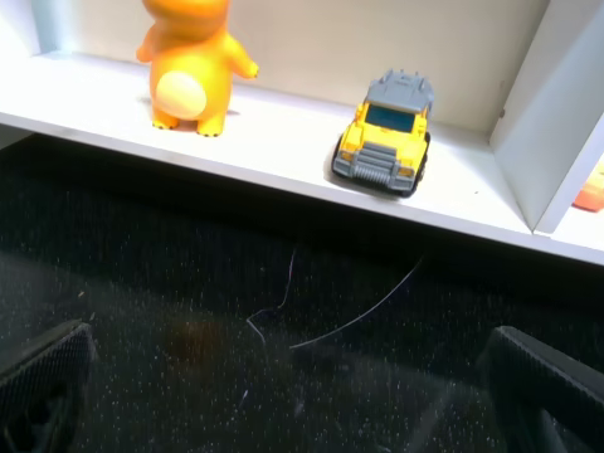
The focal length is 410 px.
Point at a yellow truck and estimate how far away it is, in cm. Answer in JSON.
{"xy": [380, 152], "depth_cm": 27.2}
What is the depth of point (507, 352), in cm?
8.8
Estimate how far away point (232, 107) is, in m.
0.405
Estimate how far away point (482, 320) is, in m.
0.325
